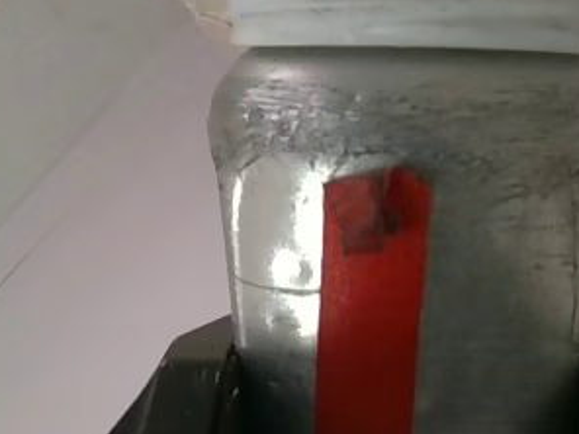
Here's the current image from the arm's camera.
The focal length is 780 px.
Question: How far is the jar at x=409, y=214 away from the spot at x=243, y=176?
Answer: approximately 1.7 cm

Question: I want to know how far the jar at x=409, y=214 is from the camera.
Answer: approximately 6.6 cm

Question: Estimate the distance from the camera to the spot at x=356, y=200.
Answer: approximately 6.7 cm

Question: Give me the direct distance from the spot at x=251, y=276 to the spot at x=443, y=100.
Answer: approximately 2.4 cm

Question: Please determine how far apart the spot at x=356, y=200 and the spot at x=568, y=327 are.
Answer: approximately 2.5 cm

Question: Could you work out the distance between the spot at x=370, y=384 and the spot at x=212, y=415?
Answer: approximately 1.5 cm

